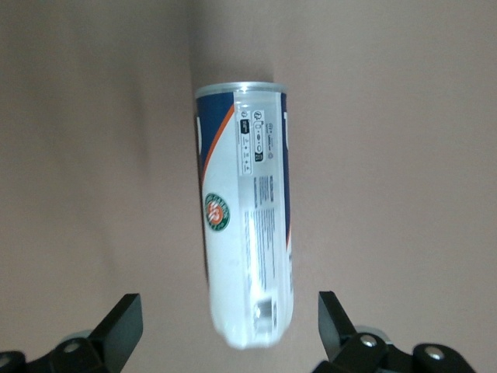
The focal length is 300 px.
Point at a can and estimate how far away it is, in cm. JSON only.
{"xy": [248, 217], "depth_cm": 22.5}
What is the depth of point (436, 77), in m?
0.300
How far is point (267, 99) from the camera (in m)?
0.217
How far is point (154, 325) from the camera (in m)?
0.324
